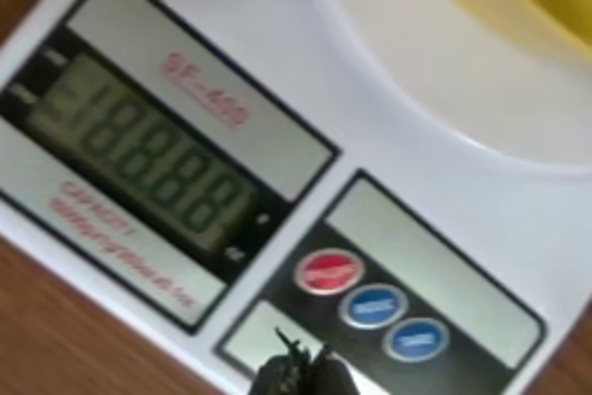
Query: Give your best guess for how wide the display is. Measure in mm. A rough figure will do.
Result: To grasp the display, the gripper must open about 20mm.
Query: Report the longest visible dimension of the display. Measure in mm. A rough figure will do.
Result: The object referred to as the display is roughly 51mm long.
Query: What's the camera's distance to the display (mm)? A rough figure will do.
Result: Looking through the camera, the display is about 169mm away.
